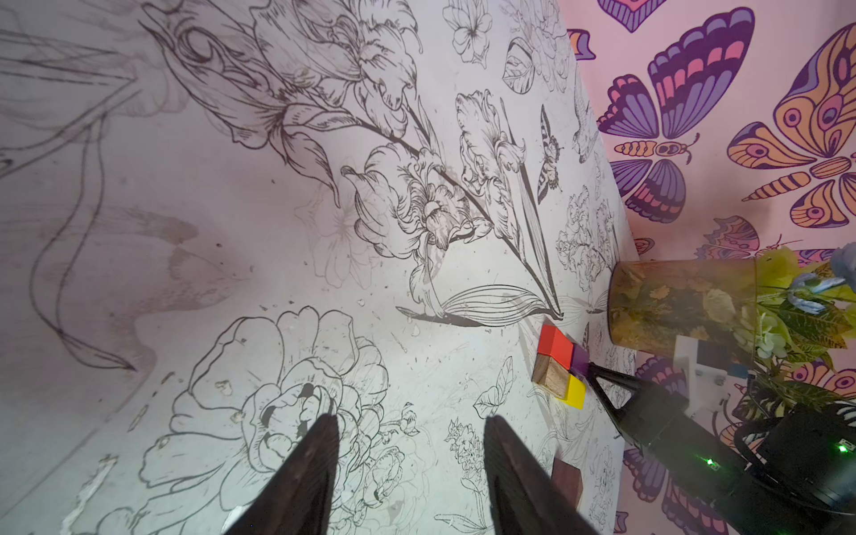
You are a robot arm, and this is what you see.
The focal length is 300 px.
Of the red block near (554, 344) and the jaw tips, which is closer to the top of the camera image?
The red block near (554, 344).
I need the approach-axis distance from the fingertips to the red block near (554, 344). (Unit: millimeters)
187 mm.
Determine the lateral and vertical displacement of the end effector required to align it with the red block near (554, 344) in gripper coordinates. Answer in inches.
Right 5.9 in, then down 5.1 in.
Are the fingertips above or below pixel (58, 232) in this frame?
Below.
